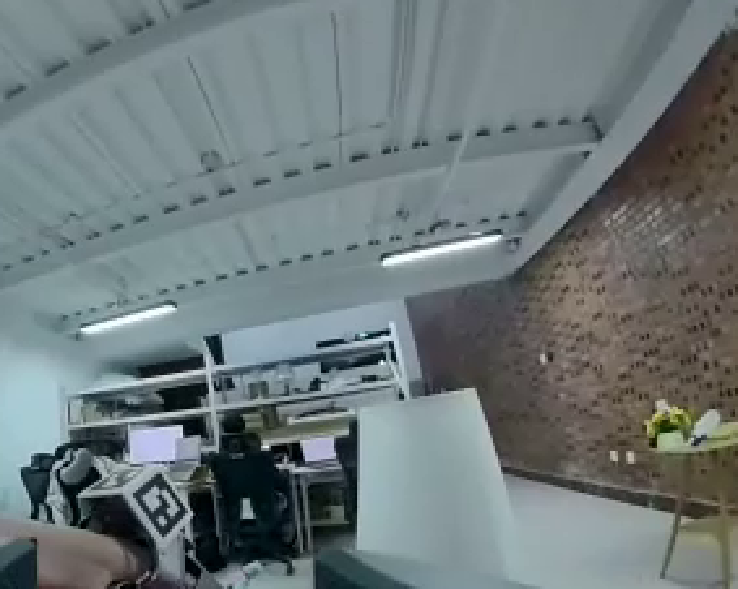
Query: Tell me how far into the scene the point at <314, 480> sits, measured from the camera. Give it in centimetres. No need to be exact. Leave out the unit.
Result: 332
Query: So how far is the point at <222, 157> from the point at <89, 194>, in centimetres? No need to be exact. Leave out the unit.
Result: 96
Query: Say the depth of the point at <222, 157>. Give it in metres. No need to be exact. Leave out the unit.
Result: 2.46
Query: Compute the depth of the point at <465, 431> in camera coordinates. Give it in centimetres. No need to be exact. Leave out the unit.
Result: 34
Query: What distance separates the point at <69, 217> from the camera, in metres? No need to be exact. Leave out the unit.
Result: 2.34
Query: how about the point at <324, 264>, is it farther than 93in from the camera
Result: yes
